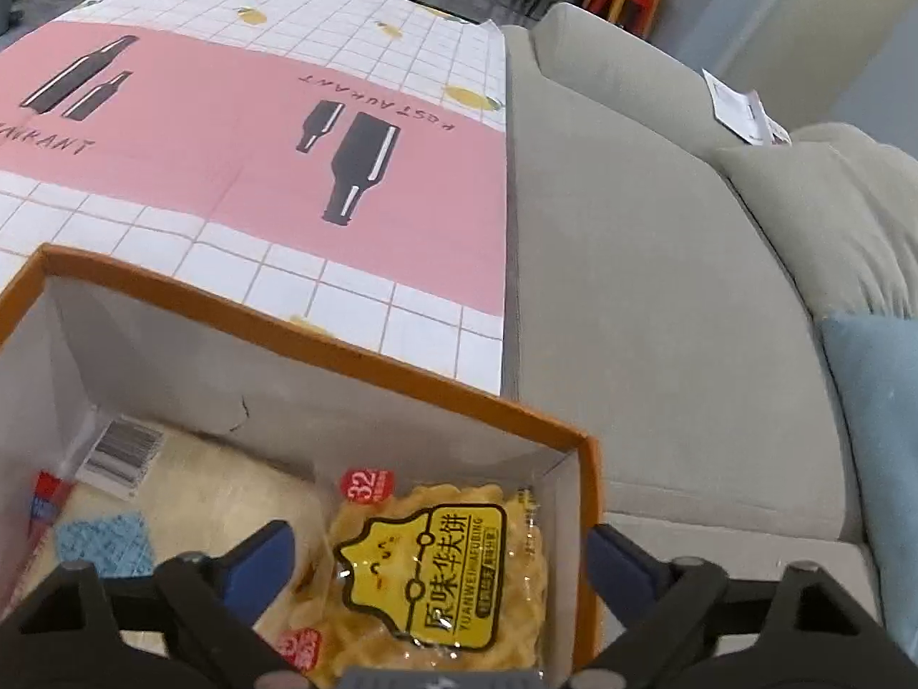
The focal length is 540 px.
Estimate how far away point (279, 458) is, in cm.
21.2
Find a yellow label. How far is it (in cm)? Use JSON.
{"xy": [428, 574], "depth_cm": 16.2}
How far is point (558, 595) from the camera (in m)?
0.166
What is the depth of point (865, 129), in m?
0.948
